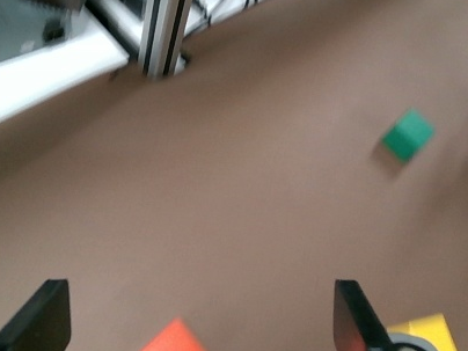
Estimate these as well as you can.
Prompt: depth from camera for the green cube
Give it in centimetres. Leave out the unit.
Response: 65.8

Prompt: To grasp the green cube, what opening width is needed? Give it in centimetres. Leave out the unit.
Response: 6.9

